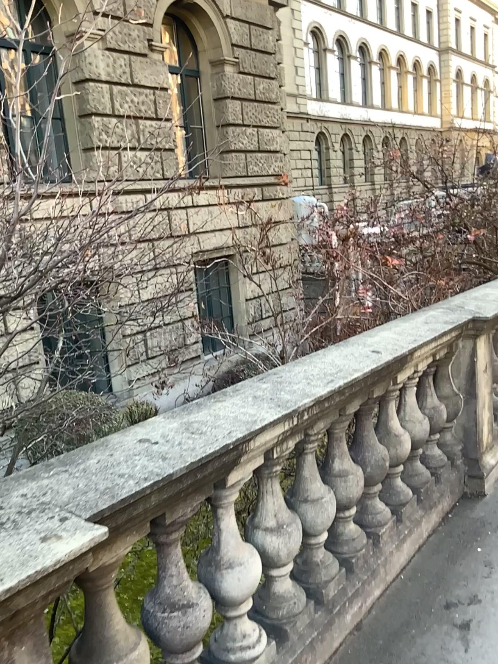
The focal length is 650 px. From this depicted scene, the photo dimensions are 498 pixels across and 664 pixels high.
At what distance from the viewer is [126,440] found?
1736 mm

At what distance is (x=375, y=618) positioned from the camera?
8.63 feet

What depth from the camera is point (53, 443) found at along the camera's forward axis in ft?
6.31

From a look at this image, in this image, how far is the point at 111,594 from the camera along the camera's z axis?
5.33ft

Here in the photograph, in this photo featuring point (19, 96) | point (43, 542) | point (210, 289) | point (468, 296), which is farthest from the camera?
point (210, 289)

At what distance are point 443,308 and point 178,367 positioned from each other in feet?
5.02

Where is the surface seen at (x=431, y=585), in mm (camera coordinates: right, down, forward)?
(792, 1101, 2832)

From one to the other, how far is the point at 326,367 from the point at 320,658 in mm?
1043

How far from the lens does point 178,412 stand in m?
1.96

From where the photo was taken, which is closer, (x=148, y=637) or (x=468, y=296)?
(x=148, y=637)

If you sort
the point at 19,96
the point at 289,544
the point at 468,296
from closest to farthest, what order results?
1. the point at 19,96
2. the point at 289,544
3. the point at 468,296

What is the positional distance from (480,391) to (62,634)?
254 cm

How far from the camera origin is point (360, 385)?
8.11 ft

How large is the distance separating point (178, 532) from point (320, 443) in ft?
2.44

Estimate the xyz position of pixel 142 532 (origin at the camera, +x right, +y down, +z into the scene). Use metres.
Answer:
(-0.26, 0.49, 1.61)

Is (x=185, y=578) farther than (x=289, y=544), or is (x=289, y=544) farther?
(x=289, y=544)

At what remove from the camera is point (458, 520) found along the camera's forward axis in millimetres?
3407

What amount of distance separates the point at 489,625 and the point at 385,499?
2.08 ft

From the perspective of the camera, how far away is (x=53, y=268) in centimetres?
186

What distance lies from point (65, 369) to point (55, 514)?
0.97 metres

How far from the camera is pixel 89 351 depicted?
2.22 meters

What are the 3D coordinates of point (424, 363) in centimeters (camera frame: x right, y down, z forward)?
(88, 16, 323)

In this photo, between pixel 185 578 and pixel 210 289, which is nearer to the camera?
pixel 185 578
